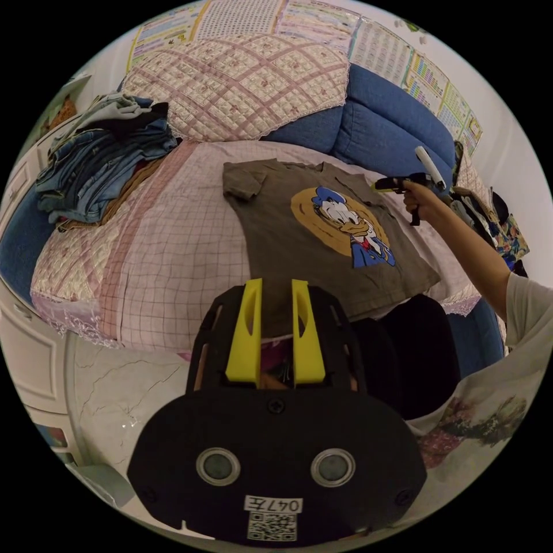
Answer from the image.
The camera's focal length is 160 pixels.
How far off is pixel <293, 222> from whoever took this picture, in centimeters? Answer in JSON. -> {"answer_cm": 50.3}
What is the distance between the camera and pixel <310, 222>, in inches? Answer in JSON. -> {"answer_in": 20.4}
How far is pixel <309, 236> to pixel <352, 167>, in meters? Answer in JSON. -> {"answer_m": 1.069}
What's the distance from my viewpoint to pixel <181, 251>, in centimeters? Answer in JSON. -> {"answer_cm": 39.3}
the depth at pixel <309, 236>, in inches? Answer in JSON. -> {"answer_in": 18.9}
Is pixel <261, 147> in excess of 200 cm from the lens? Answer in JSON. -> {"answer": false}
